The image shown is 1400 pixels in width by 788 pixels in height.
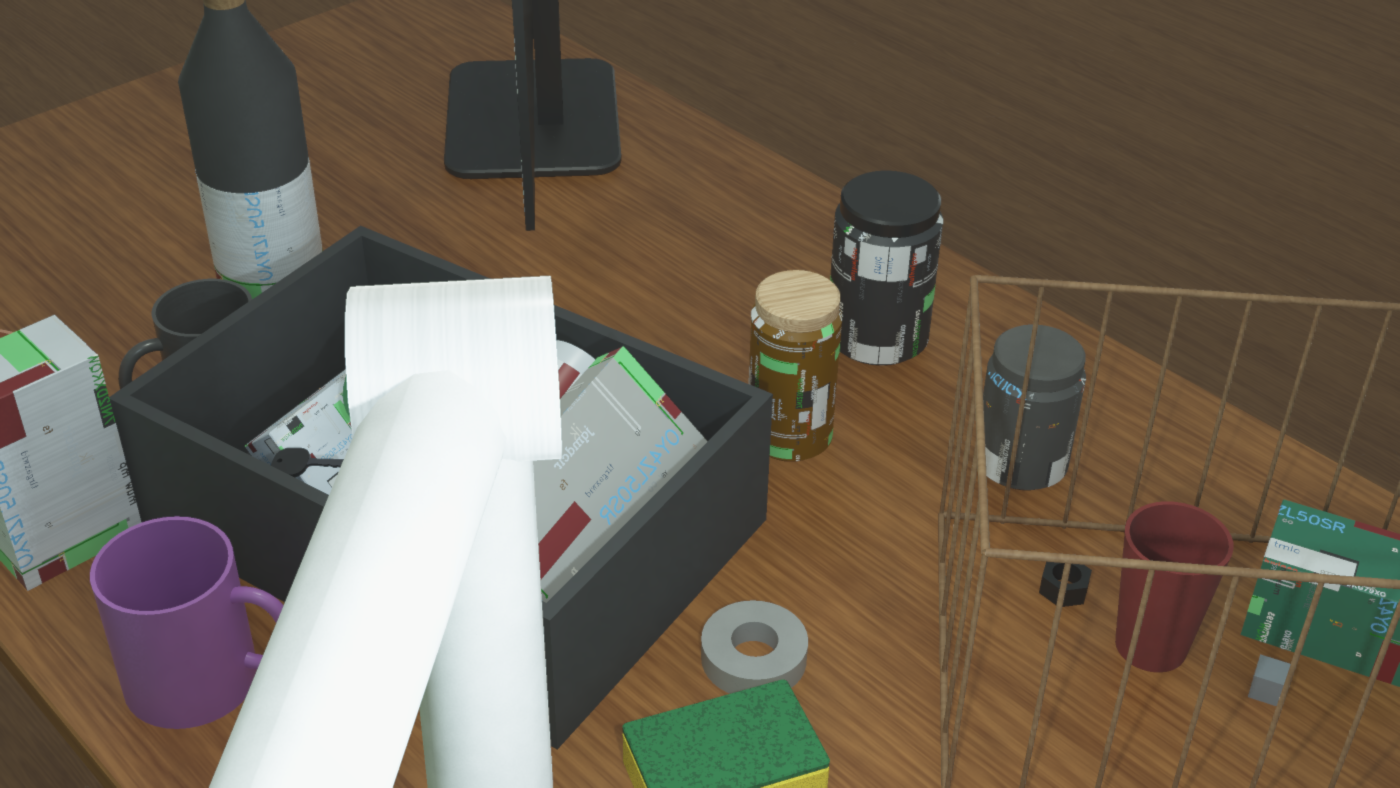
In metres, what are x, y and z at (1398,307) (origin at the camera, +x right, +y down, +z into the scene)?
(0.457, -0.057, 1.134)

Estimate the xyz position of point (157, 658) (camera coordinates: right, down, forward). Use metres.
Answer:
(-0.339, 0.165, 1.084)

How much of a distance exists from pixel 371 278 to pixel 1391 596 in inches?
31.02

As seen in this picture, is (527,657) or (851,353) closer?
(527,657)

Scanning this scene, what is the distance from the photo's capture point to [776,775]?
3.468ft

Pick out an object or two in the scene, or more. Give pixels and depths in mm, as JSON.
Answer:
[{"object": "nut", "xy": [1073, 589], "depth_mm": 1212}]

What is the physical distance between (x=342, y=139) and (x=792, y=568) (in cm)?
72.3

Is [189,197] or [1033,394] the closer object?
[1033,394]

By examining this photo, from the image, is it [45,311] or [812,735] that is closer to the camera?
[812,735]

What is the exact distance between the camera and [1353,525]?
118.4 cm

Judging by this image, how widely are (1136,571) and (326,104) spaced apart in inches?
39.41

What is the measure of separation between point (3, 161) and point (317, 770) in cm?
128.5

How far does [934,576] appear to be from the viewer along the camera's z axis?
4.081 ft

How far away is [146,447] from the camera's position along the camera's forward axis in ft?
3.957

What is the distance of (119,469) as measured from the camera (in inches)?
48.24

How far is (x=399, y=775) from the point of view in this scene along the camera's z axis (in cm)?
109.9

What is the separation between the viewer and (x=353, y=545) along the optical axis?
0.607m

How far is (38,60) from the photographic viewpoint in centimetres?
332.3
